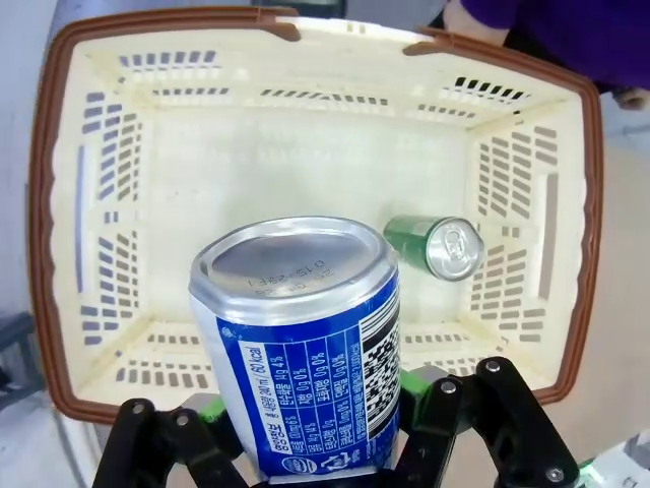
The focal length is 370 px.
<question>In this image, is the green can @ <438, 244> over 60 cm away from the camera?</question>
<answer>no</answer>
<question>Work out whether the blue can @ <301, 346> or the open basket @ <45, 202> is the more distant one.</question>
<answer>the open basket</answer>
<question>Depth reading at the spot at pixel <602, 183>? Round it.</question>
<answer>22 cm</answer>
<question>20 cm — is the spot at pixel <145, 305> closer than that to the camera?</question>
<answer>no</answer>
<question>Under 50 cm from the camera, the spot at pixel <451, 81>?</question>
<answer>yes</answer>
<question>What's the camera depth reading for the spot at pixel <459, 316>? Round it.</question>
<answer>42 cm</answer>
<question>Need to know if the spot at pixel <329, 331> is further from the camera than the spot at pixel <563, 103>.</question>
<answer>no</answer>
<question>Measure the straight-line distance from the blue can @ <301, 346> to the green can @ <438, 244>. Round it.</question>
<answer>22 cm</answer>
